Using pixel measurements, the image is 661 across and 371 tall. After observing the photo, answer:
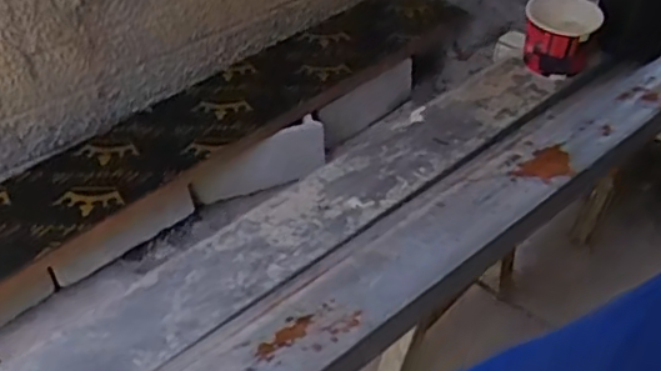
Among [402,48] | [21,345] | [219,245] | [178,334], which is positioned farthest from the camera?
[402,48]

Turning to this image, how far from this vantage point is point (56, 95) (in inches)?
75.36

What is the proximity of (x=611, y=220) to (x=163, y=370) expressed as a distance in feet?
5.358

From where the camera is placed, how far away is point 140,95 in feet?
6.809

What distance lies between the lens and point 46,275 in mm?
1719

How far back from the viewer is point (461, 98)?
92.5 centimetres

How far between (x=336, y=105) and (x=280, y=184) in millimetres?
273

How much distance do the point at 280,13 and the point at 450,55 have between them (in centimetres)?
54.8

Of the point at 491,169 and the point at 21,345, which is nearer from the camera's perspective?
the point at 491,169

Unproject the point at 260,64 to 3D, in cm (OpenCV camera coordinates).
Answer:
(-20.2, -35.0, 209.5)

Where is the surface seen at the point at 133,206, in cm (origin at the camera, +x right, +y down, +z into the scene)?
(-48.0, 5.1, 177.5)

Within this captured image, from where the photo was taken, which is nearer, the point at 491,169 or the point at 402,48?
the point at 491,169

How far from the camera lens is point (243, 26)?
2214mm

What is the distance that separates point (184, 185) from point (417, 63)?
84.3 centimetres

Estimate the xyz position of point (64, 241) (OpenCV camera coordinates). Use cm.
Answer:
(-61.6, 13.0, 169.4)

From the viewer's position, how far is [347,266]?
72.2 centimetres

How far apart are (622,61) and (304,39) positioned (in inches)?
53.67

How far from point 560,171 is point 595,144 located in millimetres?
70

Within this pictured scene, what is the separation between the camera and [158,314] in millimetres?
689

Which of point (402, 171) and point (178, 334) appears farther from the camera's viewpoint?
point (402, 171)

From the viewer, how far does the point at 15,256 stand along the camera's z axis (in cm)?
165.6

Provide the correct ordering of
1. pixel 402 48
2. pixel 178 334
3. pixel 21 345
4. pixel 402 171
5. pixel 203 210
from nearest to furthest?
pixel 178 334, pixel 402 171, pixel 21 345, pixel 203 210, pixel 402 48

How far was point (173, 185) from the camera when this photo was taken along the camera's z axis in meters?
1.820
